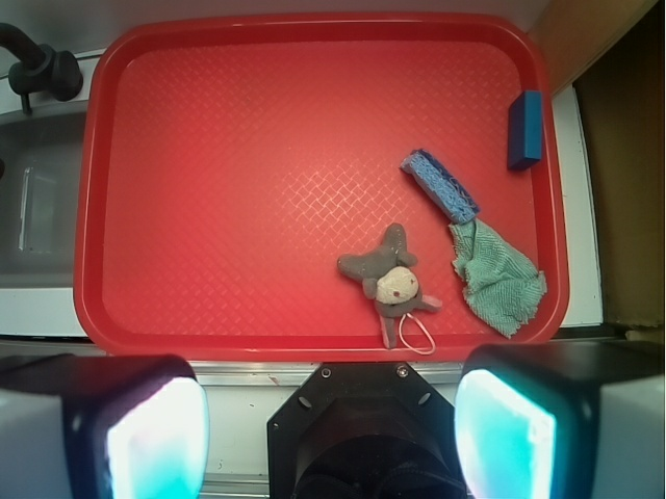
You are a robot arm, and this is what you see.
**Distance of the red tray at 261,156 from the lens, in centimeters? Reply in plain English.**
The camera sees the red tray at 261,156 at a depth of 31.4 cm.

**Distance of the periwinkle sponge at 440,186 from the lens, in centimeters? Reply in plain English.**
The camera sees the periwinkle sponge at 440,186 at a depth of 28.1 cm.

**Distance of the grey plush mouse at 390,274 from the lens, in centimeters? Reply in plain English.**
The camera sees the grey plush mouse at 390,274 at a depth of 27.1 cm.

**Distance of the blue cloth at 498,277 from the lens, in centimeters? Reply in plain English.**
The camera sees the blue cloth at 498,277 at a depth of 27.6 cm.

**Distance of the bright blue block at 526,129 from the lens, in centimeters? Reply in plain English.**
The camera sees the bright blue block at 526,129 at a depth of 28.3 cm.

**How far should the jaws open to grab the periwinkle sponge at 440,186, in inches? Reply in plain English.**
The physical width of the periwinkle sponge at 440,186 comes out to 1.0 in.

